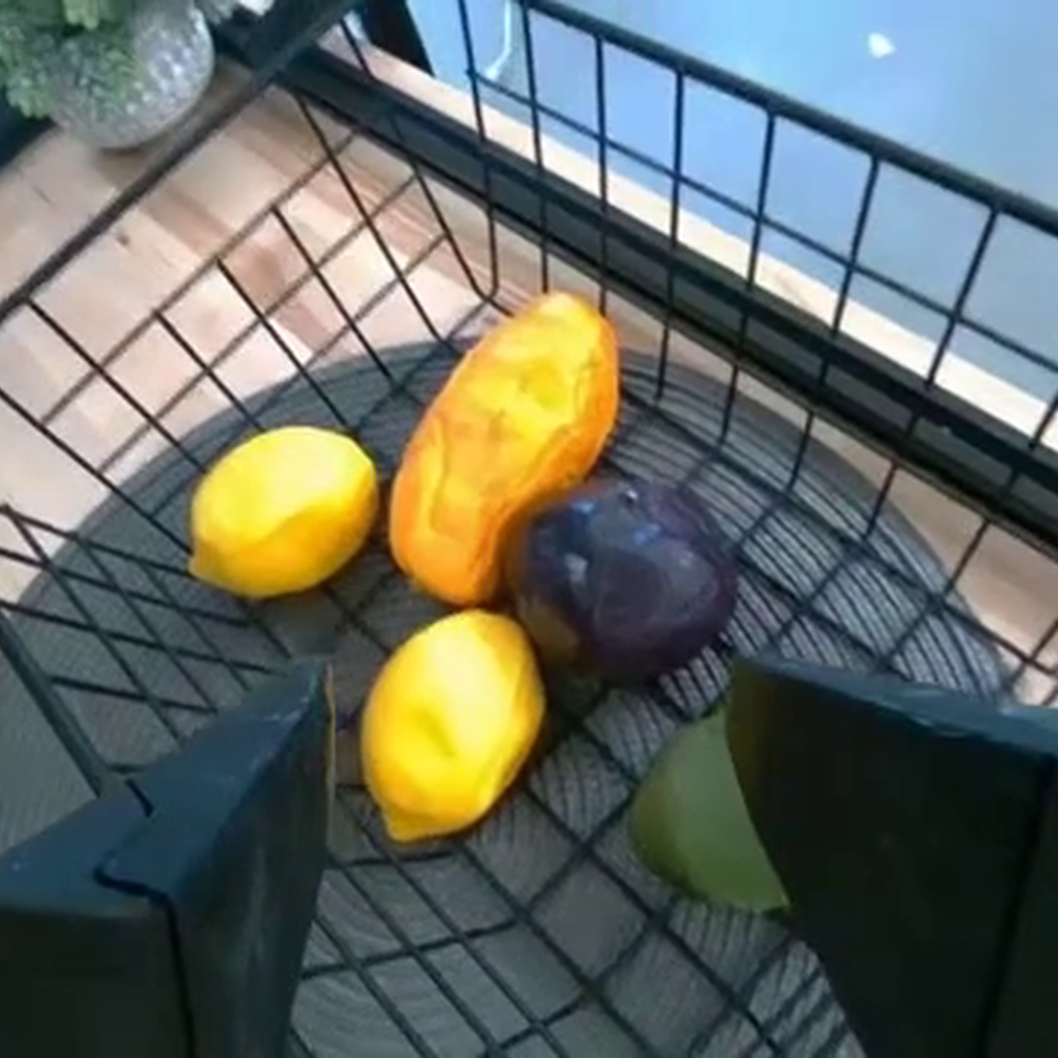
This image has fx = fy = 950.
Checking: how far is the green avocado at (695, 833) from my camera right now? 237 millimetres
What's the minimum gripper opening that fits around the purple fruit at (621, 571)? 60 millimetres
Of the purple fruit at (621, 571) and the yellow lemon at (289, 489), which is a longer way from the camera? the yellow lemon
